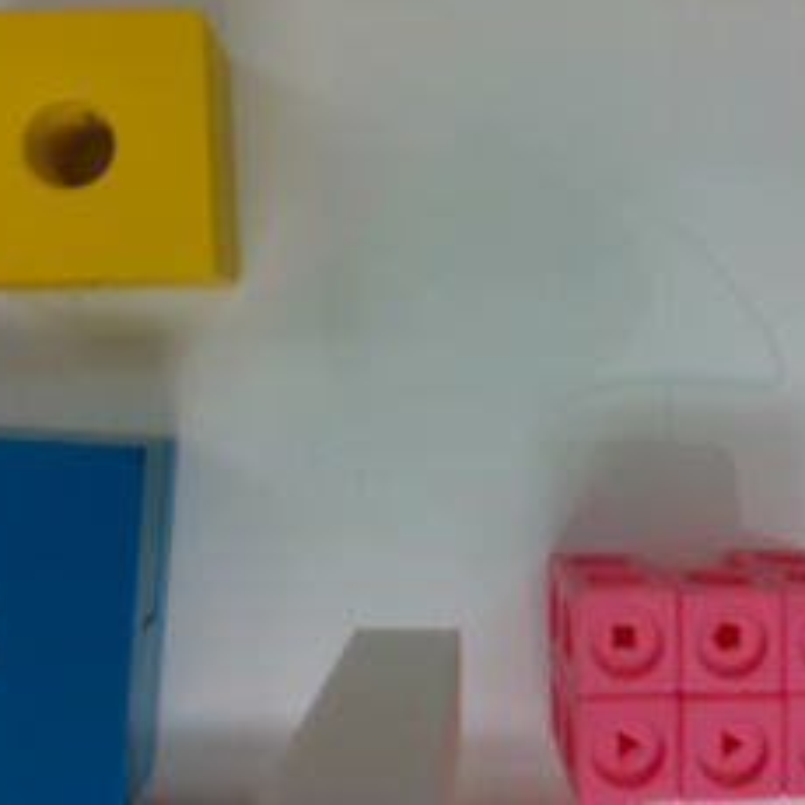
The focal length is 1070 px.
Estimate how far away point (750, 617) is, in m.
0.202
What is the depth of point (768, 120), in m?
0.241
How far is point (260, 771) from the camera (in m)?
0.231
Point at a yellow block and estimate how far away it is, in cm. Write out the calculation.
Position in the image: (92, 180)
Edge pixels: (94, 12), (94, 281)
Apparent size = 281 - 12 = 269 px
True size ≈ 5.0 cm
Depth = focal length · true size / apparent size = 1070 · 5.0 / 269 = 19.9 cm
